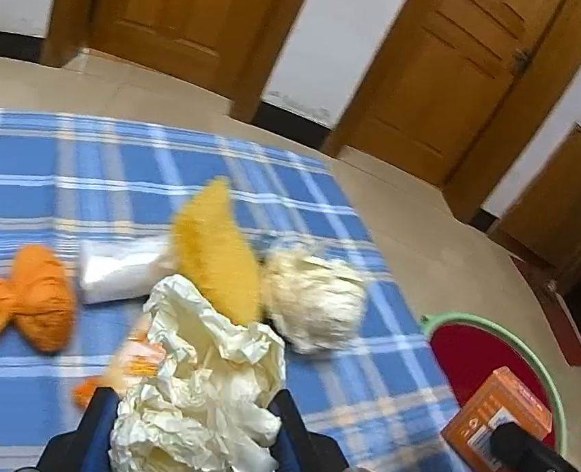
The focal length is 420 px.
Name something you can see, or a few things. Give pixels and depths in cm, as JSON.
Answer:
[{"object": "white packet", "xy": [118, 267], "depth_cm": 21.3}, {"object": "cream fibre ball", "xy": [316, 294], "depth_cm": 23.6}, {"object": "yellow sponge", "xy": [214, 243], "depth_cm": 21.9}, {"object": "crumpled cream paper wad", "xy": [196, 427], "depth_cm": 9.8}]

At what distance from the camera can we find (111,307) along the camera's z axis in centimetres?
21.9

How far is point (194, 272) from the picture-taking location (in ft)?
0.674

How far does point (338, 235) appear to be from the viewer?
387mm

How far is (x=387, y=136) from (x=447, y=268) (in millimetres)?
810

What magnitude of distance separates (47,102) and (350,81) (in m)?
1.247

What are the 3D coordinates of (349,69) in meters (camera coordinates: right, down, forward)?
(0.280, -0.723, 1.728)

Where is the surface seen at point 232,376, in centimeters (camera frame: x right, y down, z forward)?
(-1.5, 3.7, 10.8)

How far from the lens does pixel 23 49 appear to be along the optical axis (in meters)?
1.477

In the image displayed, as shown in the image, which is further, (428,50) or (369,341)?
(428,50)

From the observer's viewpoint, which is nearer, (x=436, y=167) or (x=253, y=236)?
(x=253, y=236)

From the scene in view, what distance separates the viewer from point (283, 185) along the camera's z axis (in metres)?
0.408

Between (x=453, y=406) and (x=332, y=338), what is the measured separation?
137 millimetres

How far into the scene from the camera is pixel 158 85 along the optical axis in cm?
177.7

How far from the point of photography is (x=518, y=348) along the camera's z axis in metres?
0.454

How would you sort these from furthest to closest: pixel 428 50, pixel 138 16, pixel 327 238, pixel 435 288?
pixel 428 50
pixel 138 16
pixel 435 288
pixel 327 238

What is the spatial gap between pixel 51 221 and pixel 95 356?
0.344ft

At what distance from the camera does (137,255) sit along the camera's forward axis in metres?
0.220
